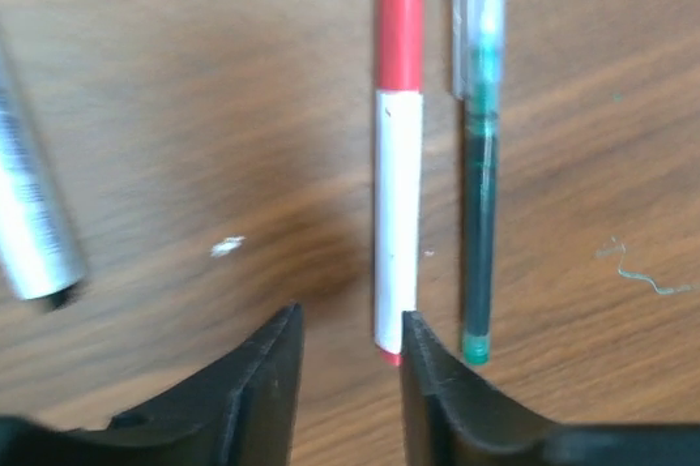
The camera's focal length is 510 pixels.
Q: Does the TCP fall short of the red cap at pixel (401,34) after 3 centimetres along its heading?
A: yes
Q: What is the Euclidean distance from the gripper fingertips to the silver cylinder at pixel (4,182) in cm? Reply in plain English.
A: Something like 9.8 centimetres.
Q: left or right for the red cap at pixel (401,34)
Reply in plain English.
A: Right, that's it.
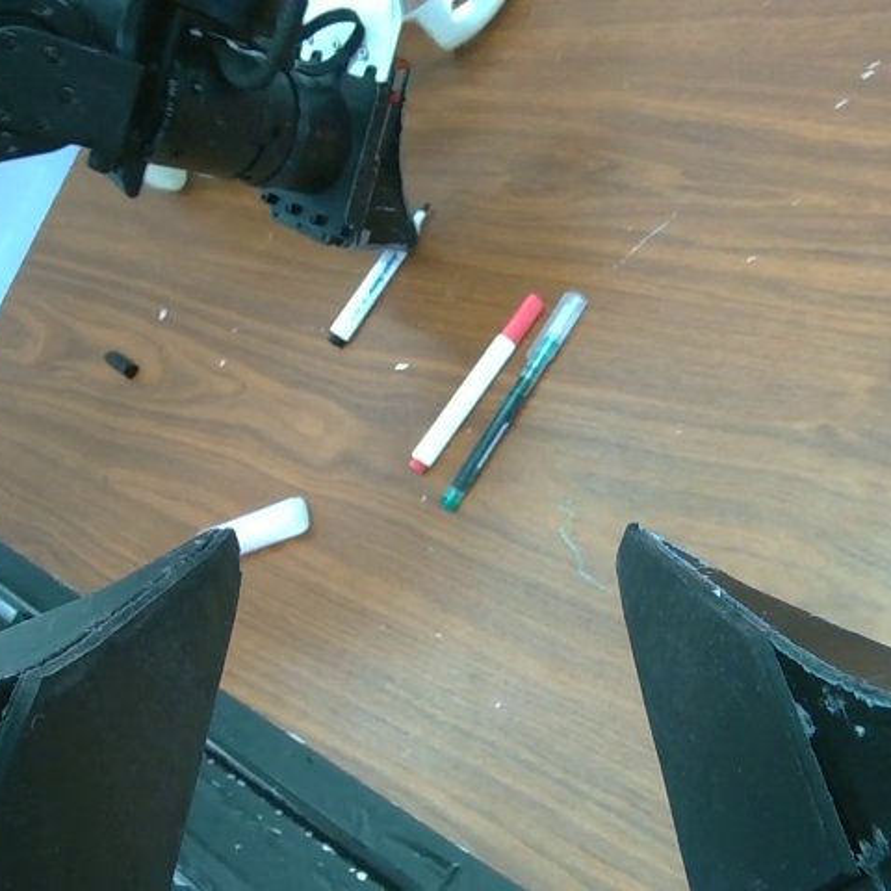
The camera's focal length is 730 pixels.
Q: Does the TCP fall short of the white red-capped marker at pixel (477,383) after 10 centimetres along its heading?
A: yes
Q: What is the Euclidean distance from the gripper fingertips to the dark pen at pixel (507,405) in cm? Reply in plain English.
A: Something like 26.9 centimetres.
Q: left or right for the white red-capped marker at pixel (477,383)
Reply in plain English.
A: Right, that's it.
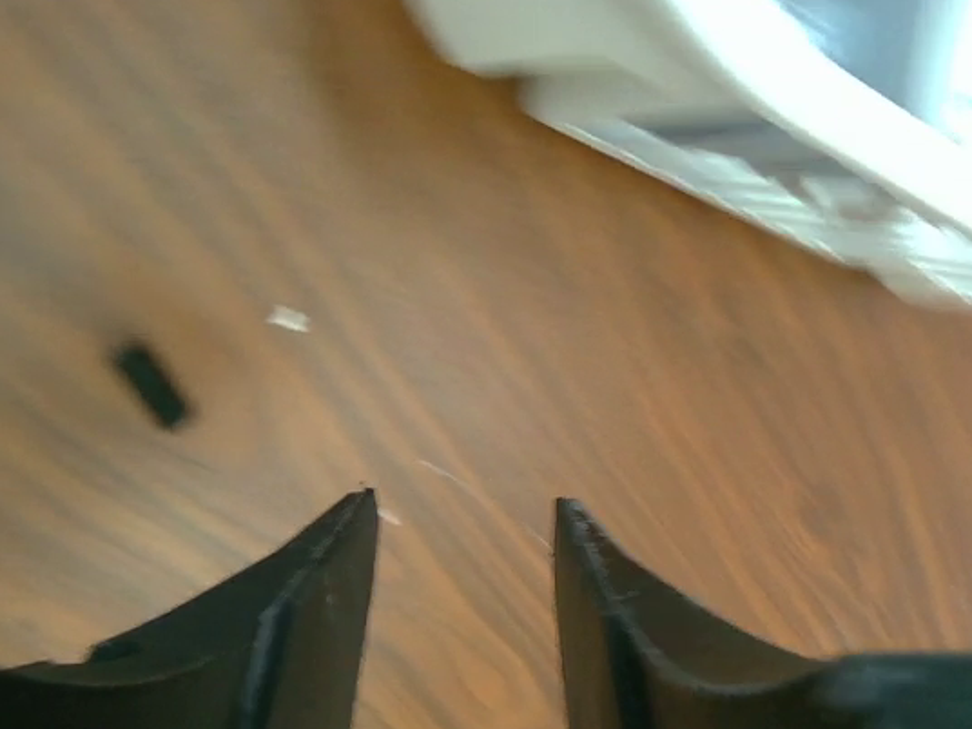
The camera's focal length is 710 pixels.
Q: Does the TCP fall short of the tiny black plastic cap at pixel (149,385) after 4.6 centimetres along its heading?
A: yes
Q: left or right for the tiny black plastic cap at pixel (149,385)
Reply in plain English.
A: Left, that's it.
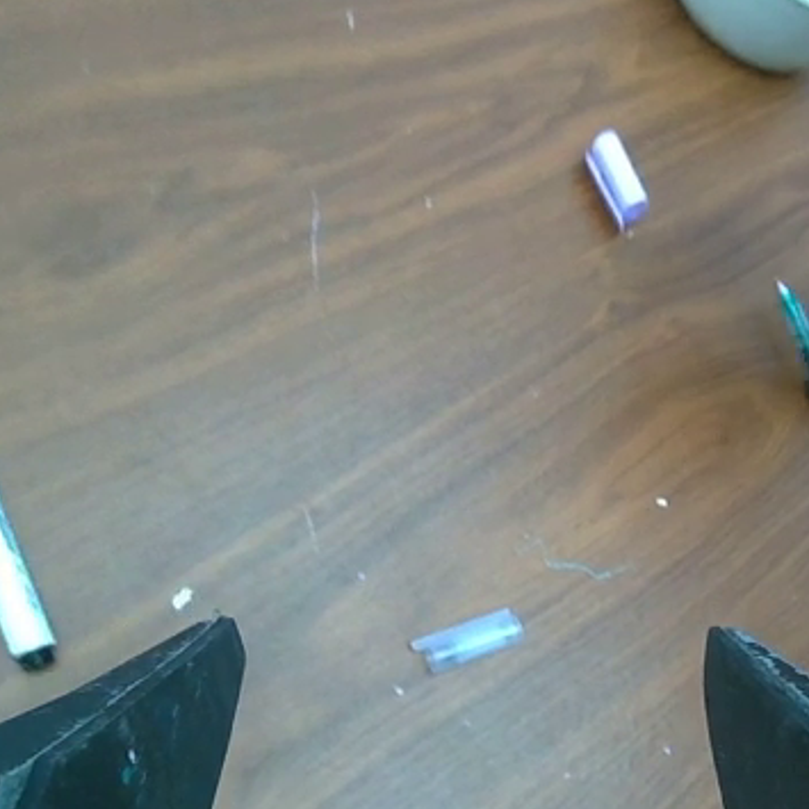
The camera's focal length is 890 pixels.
Q: Does the TCP fall short of the pink cap at pixel (614,178) after 70 centimetres along its heading?
A: no
Q: left or right for the grey cap at pixel (463,636)
Reply in plain English.
A: Left, that's it.
